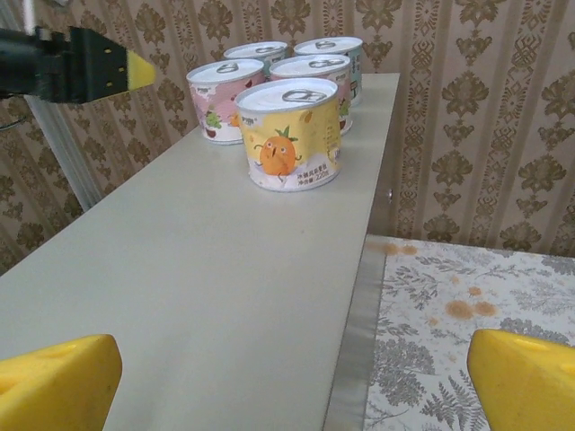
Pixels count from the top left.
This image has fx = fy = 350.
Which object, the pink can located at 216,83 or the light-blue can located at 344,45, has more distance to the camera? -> The light-blue can.
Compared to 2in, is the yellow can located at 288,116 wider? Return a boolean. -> True
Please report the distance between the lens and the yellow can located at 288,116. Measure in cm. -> 22.7cm.
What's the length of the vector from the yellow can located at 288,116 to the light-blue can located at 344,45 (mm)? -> 207mm.
